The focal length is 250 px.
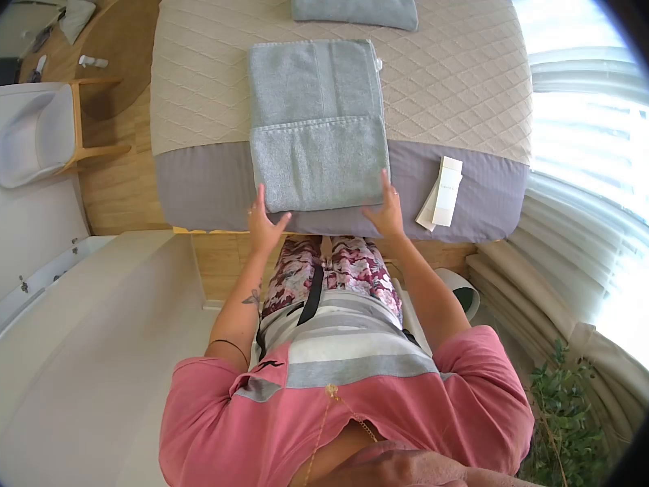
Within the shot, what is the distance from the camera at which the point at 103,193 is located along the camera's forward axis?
1105 mm

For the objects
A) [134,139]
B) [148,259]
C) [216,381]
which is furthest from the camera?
[134,139]

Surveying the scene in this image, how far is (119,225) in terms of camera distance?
1.216 metres

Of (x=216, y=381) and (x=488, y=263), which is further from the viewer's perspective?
(x=488, y=263)

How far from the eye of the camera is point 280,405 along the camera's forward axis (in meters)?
0.201

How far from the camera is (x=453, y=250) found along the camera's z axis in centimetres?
130.6

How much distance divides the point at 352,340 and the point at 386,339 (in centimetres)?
4.0

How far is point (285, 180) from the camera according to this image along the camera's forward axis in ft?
1.812

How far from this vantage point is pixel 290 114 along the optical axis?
51.9 centimetres

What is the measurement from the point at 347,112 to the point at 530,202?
85.77 inches

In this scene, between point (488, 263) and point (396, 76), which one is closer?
point (396, 76)

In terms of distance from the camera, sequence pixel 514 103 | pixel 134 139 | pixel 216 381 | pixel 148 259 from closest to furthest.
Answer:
pixel 216 381, pixel 514 103, pixel 148 259, pixel 134 139

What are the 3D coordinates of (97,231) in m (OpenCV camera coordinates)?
(-1.541, -0.099, 1.173)

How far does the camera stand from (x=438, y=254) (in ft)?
4.435

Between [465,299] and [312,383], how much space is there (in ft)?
4.101

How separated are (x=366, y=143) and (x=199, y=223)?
49.2 cm

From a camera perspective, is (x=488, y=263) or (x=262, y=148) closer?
(x=262, y=148)

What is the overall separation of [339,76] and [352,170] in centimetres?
23.7

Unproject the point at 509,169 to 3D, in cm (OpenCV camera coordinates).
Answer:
(58.5, -23.2, 59.8)

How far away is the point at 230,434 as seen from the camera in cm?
16.4

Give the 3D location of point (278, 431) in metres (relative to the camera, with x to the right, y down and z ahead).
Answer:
(-0.038, 0.170, 0.176)

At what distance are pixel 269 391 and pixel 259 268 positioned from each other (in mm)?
302

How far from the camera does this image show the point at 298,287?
59.0cm
